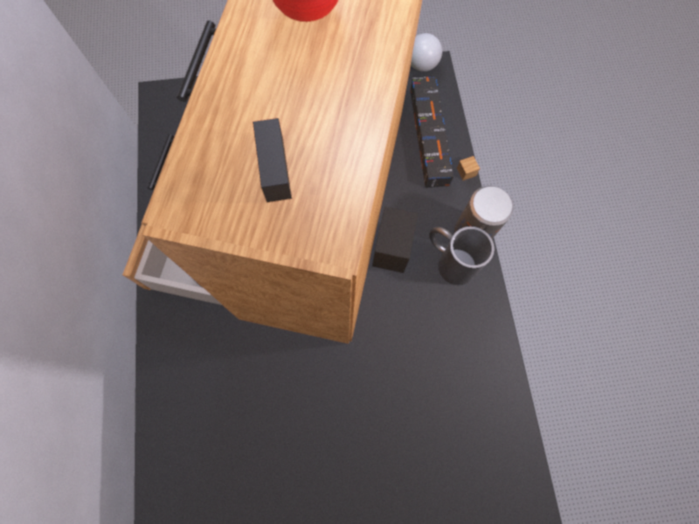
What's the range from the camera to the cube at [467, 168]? 83.7 cm
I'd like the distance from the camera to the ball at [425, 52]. 87.6 cm
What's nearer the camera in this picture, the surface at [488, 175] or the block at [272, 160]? the block at [272, 160]
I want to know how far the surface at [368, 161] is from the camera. 43.4 cm
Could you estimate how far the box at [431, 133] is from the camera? 84.8 cm
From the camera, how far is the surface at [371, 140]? 44.0 cm
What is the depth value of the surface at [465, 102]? 165.2 cm
